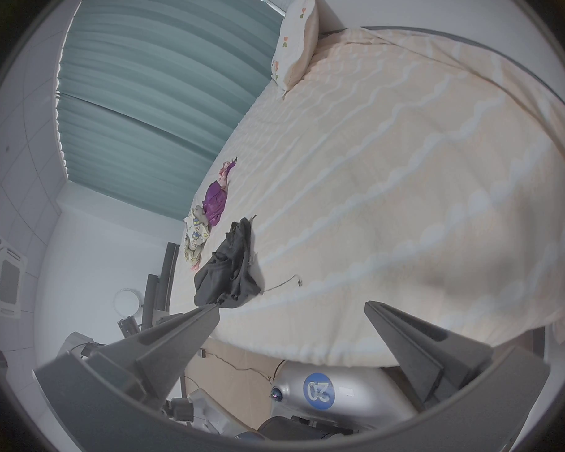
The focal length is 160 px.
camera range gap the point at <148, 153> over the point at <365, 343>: 55.5in.
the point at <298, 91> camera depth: 16.9in.
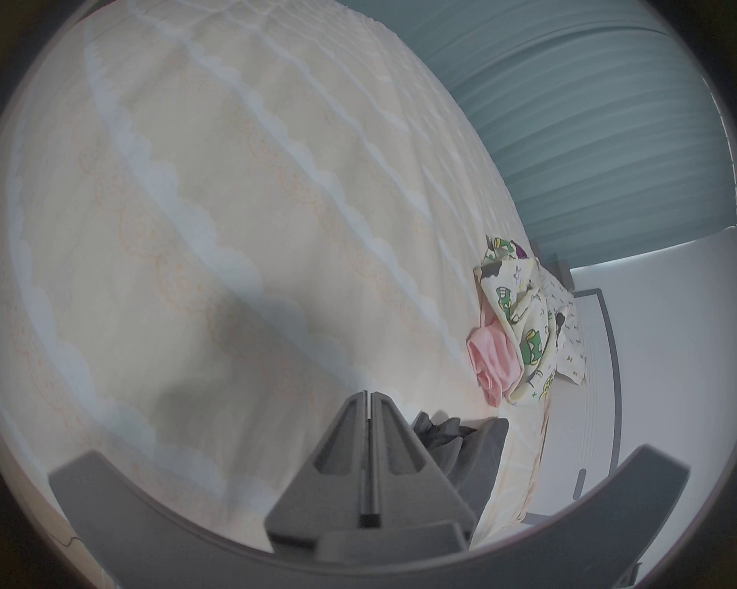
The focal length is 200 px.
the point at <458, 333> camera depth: 7.4in.
